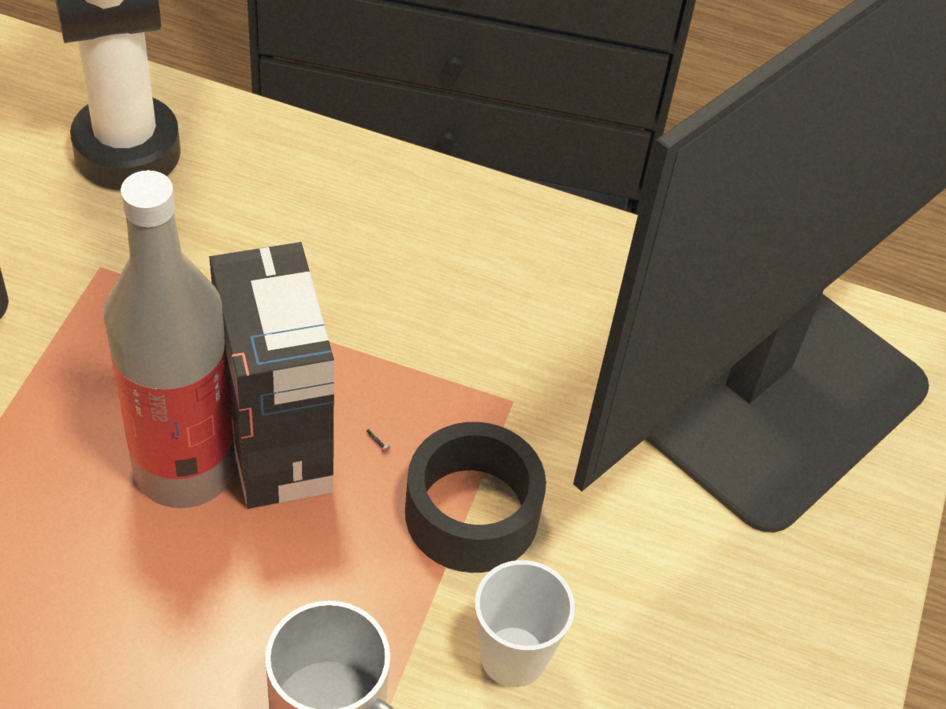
Who's farther from the camera here, the box at (277, 373) or pixel (673, 153)?
Answer:
box at (277, 373)
What depth does the camera see pixel (918, 430) at? (in centimeters) A rough figure will do. Digits only.
Answer:
122
Which of pixel (2, 5) and the monitor at (767, 263) is at the front, depth-wise?
Answer:
monitor at (767, 263)
The box at (277, 373) and the cup at (521, 618): distance? (in centimeters) A rough figure will do. Digits only.
Answer:
25
Where along the depth axis is the cup at (521, 618), counting from the camera? (in centimeters) A rough figure will do. Digits only.
Answer:
108
camera-to-pixel (643, 141) minus camera-to-pixel (228, 273)? (in centimeters) A rough figure will do. Digits only.
Answer:
118
